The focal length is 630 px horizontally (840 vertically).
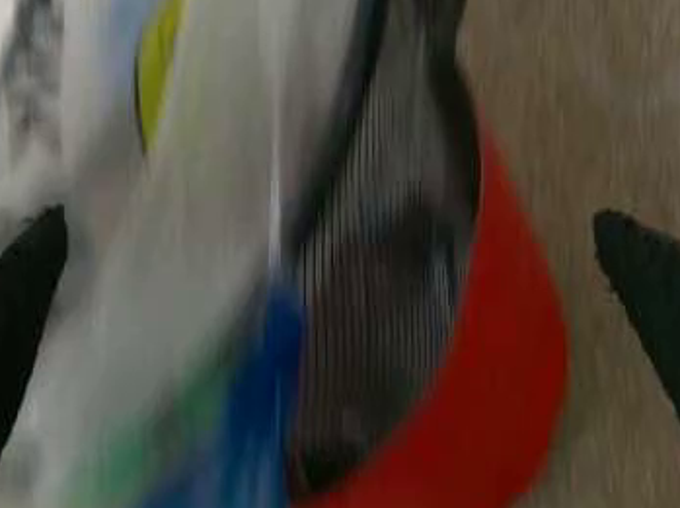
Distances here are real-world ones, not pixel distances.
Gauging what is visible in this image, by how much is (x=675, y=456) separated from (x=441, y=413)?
0.494 ft

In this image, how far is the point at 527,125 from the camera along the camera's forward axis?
0.437 meters

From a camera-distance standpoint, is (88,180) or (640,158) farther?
(640,158)

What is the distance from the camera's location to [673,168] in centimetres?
37.8

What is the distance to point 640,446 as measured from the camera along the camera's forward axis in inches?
13.64

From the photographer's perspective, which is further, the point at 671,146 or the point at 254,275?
the point at 671,146

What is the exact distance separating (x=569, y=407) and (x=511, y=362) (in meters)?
0.089

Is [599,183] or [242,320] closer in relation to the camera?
[242,320]

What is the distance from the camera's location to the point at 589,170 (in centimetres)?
40.4

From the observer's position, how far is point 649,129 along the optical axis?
0.392 meters

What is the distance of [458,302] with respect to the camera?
24.2 centimetres

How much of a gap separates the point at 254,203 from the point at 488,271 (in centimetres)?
12.5

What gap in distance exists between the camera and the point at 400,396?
23.5cm

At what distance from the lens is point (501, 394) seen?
0.299m

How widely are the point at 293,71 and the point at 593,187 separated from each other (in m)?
0.280

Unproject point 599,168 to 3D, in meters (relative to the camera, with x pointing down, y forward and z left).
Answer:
(-0.039, 0.402, -0.154)

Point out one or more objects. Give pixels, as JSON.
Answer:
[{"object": "bag", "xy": [207, 37]}]

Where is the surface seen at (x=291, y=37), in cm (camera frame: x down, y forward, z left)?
(-4.5, 17.3, 1.4)
